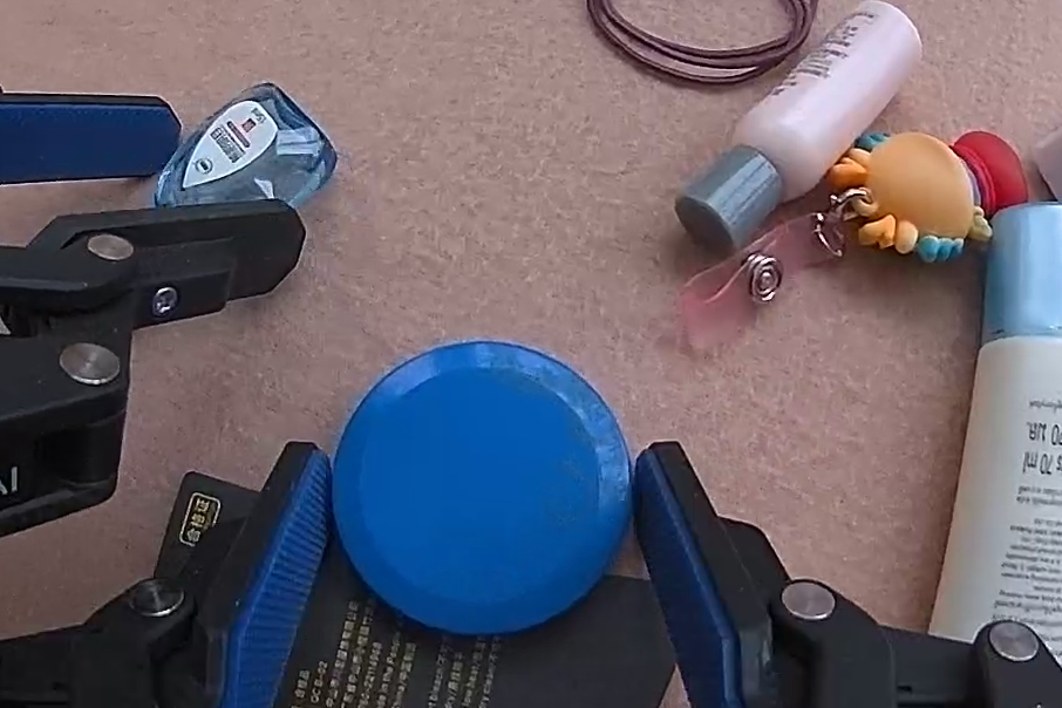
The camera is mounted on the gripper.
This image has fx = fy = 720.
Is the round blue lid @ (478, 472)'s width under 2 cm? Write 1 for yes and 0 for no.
0
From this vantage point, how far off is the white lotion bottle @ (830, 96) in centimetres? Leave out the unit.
12.8
